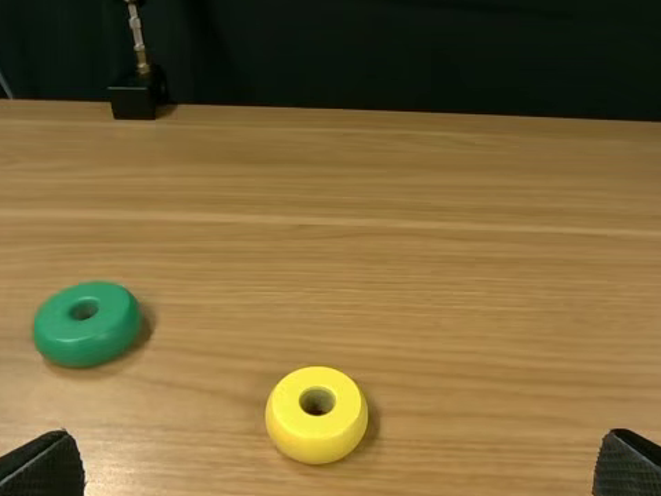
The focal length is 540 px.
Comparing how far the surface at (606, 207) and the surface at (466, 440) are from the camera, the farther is the surface at (606, 207).
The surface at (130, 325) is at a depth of 11.8 inches.
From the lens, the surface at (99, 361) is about 11.4 inches away.
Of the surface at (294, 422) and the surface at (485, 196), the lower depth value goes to the surface at (294, 422).
